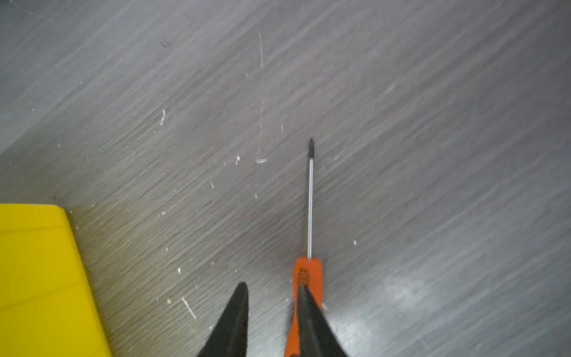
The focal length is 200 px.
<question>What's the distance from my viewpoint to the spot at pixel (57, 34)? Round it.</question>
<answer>18 centimeters from the camera.</answer>
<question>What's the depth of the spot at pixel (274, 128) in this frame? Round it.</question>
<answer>The spot at pixel (274, 128) sits about 14 centimeters away.</answer>
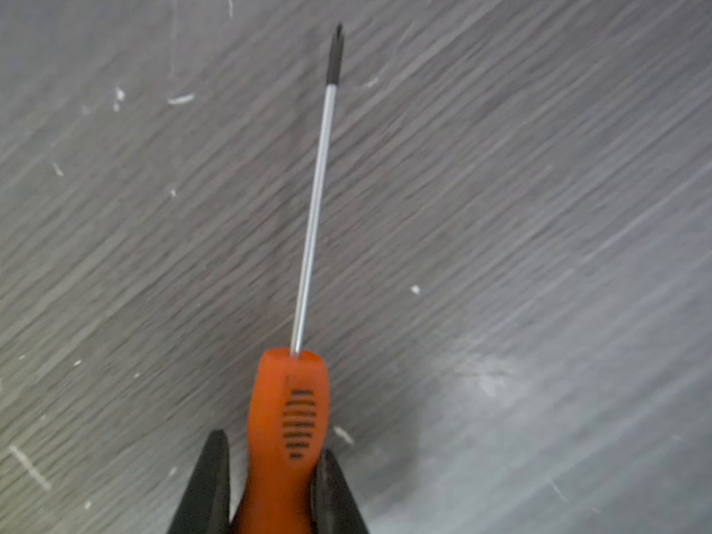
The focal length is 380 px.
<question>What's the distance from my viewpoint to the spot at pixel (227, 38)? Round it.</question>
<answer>9 centimeters from the camera.</answer>
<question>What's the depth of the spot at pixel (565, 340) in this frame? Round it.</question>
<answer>The spot at pixel (565, 340) sits about 11 centimeters away.</answer>
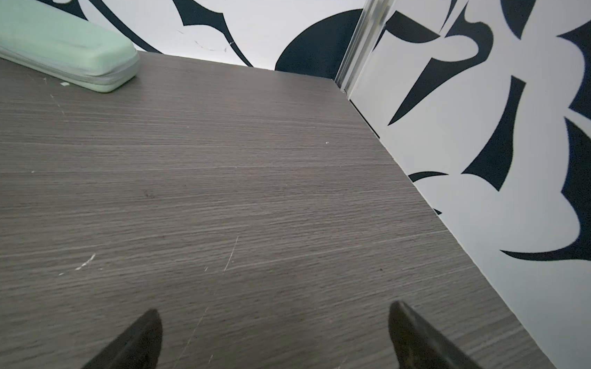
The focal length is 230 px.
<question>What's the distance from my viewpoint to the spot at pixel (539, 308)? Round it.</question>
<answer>26 centimeters from the camera.</answer>
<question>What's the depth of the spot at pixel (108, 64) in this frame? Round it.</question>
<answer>The spot at pixel (108, 64) sits about 23 centimeters away.</answer>
